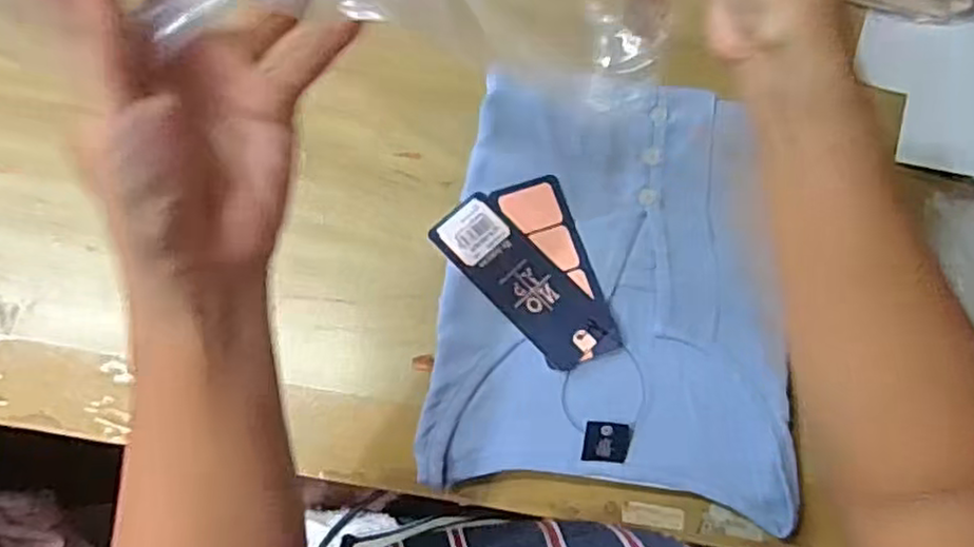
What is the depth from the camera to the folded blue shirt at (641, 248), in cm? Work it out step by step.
Edge pixels: (662, 86), (662, 489)
True size across the view ≈ 25.1 cm
Size in pixels = 489 − 86 = 403 px
Focal length ≈ 720 px
Distance from the camera = focal length × true size ÷ size in pixels = 720 × 25.1 ÷ 403 = 44.8 cm
